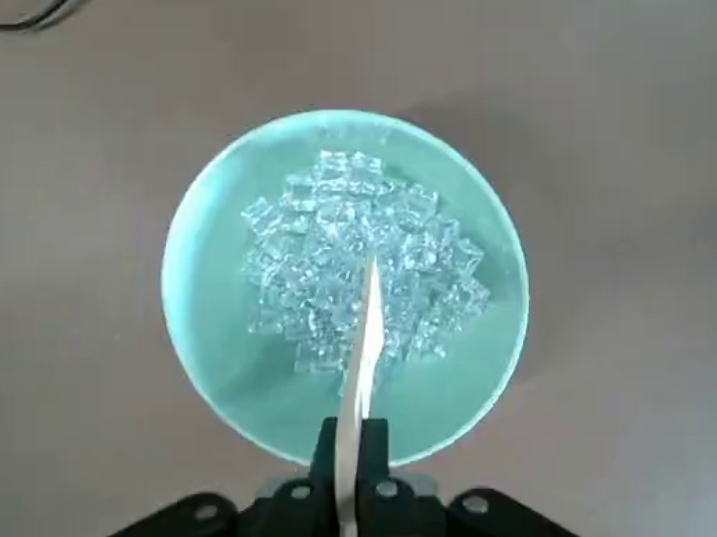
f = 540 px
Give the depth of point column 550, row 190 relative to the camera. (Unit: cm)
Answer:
34.7cm
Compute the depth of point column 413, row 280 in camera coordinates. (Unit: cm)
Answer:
33.1cm
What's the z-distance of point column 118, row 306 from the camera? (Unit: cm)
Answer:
41.4cm
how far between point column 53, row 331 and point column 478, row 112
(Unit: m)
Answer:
0.358m
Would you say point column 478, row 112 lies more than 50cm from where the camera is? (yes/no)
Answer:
No
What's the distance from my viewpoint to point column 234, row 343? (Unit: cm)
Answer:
33.1cm
